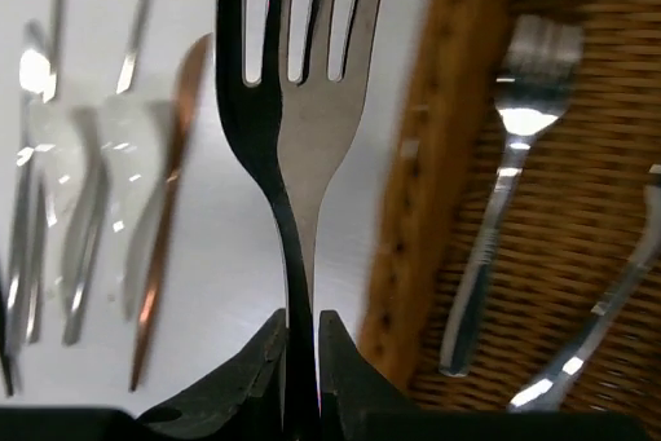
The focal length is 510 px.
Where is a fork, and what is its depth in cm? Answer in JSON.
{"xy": [542, 58], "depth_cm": 19.4}
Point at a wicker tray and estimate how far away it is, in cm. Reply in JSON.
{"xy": [652, 7], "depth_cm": 18.8}
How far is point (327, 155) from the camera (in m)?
0.136
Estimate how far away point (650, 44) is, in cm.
19.0
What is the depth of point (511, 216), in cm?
21.8
